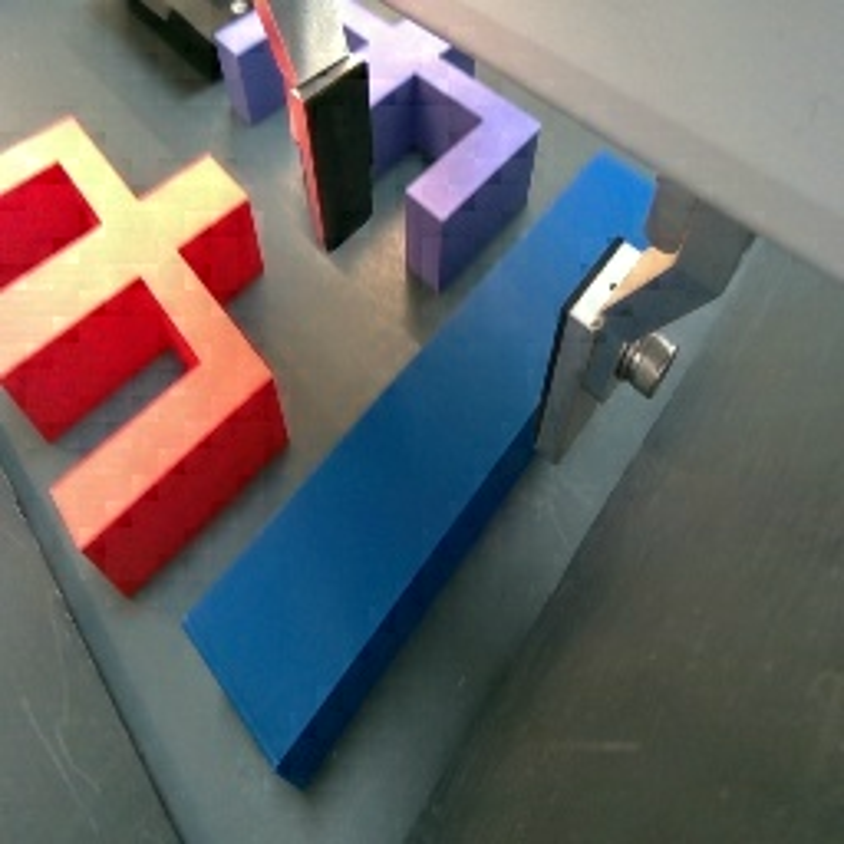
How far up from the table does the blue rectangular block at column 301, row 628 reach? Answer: I'd say 3.7 cm.
